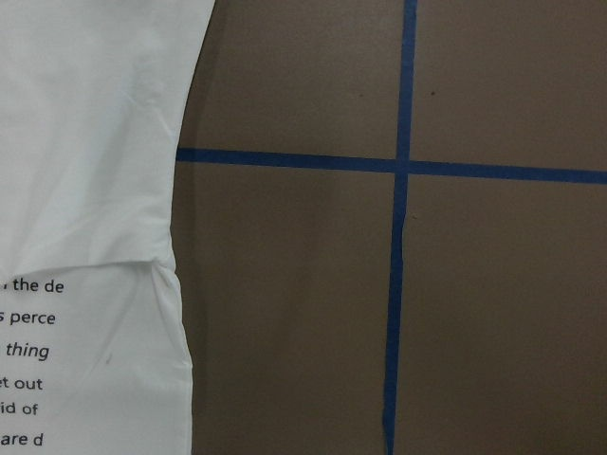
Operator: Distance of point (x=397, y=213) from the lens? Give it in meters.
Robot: 0.328
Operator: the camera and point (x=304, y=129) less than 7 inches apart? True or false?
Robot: false
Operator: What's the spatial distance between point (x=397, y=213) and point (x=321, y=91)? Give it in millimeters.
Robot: 107
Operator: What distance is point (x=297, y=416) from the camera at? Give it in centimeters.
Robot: 32.2
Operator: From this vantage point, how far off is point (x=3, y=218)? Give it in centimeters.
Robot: 30.3
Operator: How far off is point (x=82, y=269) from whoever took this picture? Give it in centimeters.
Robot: 30.9
